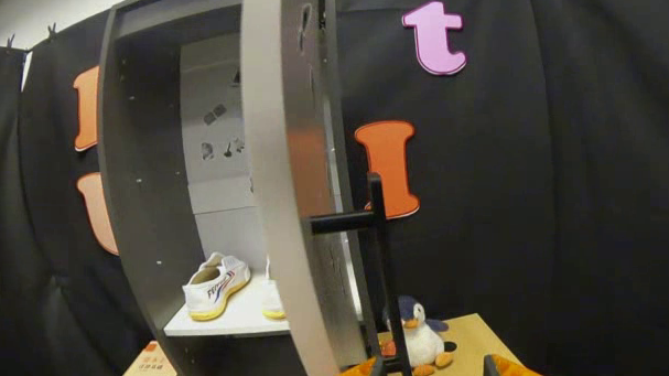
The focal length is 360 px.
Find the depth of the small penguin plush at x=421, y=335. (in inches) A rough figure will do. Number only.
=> 28
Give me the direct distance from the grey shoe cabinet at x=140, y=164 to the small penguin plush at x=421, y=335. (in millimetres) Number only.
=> 692
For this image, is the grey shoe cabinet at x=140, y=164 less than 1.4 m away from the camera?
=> yes
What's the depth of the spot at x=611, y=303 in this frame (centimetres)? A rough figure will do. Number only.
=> 75
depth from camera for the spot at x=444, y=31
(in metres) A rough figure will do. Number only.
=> 0.93
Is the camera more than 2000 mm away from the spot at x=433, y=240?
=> no
